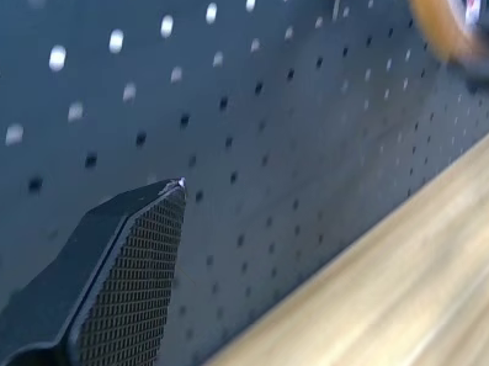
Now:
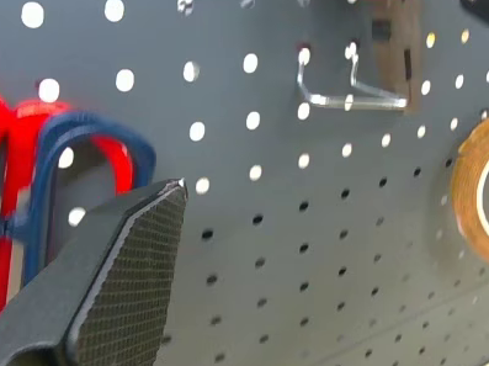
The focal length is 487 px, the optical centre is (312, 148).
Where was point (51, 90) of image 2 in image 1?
out of view
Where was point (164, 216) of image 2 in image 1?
on the gripper
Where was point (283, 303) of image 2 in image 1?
hidden
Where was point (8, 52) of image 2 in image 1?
out of view
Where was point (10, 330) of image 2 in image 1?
on the gripper
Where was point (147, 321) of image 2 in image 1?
on the gripper
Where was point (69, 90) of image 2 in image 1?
out of view
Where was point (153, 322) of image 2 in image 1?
on the gripper
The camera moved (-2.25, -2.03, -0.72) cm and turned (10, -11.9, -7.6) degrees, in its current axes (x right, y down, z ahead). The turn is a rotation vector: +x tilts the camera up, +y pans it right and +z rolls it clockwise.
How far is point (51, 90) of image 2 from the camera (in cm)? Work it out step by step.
In image 1: out of view, so can't triangulate
Depth by eye ≈ 15.6 cm
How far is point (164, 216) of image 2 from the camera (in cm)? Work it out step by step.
In image 1: it moves with the camera, so can't triangulate
Depth by eye ≈ 9.1 cm
